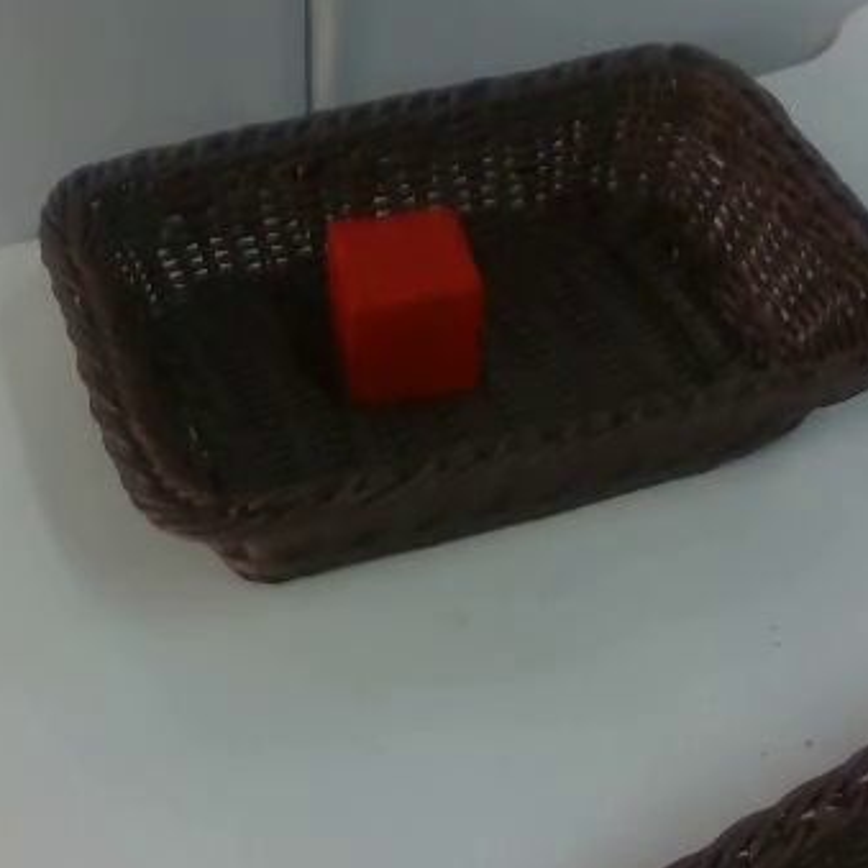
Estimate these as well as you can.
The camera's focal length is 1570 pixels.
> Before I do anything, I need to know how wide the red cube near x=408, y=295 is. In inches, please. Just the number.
2.1
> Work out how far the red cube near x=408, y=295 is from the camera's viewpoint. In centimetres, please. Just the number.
56.1
